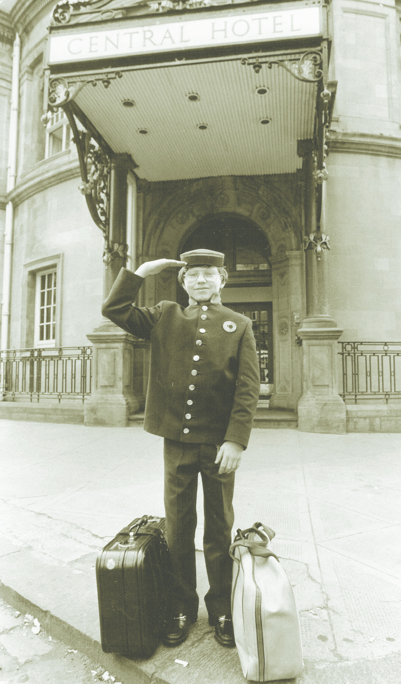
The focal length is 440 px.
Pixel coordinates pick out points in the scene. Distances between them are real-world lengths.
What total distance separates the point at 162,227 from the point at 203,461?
27.7 ft

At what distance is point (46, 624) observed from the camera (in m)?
2.06

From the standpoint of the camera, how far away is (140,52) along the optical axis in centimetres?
597

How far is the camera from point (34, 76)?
13078 millimetres

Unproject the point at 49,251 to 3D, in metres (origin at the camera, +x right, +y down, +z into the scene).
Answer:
(-3.91, -2.36, 11.37)

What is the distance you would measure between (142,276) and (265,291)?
31.7 ft

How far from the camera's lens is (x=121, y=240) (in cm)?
852

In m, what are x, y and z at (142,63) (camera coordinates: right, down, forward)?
(-0.80, -3.83, 6.04)

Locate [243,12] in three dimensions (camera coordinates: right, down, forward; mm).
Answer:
(568, -4336, 5773)

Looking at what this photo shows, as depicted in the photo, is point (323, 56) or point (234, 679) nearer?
point (234, 679)

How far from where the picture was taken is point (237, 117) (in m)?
7.38

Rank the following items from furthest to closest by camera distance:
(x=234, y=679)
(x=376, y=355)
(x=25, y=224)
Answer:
1. (x=25, y=224)
2. (x=376, y=355)
3. (x=234, y=679)

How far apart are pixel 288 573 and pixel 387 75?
10977 mm

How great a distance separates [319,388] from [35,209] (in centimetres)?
909

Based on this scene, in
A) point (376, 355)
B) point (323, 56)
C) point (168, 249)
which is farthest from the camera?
point (168, 249)

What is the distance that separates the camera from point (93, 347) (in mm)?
8367

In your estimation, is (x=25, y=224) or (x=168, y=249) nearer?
(x=168, y=249)

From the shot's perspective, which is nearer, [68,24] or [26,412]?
[68,24]

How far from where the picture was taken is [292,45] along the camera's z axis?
18.9 feet

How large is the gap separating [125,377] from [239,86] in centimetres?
519

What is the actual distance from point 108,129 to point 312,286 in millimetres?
4642

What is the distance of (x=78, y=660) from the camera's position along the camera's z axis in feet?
6.08

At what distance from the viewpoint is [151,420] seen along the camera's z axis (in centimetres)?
205
